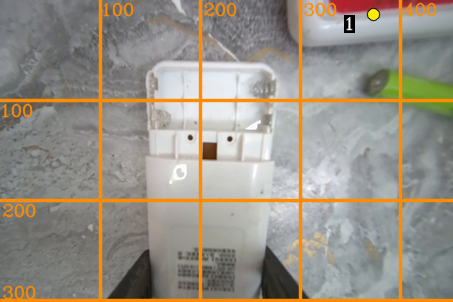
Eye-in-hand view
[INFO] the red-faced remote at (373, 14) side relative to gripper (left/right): right
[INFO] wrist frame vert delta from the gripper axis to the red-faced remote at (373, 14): 3.9in up
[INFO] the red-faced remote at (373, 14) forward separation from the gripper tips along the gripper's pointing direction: 0.4in
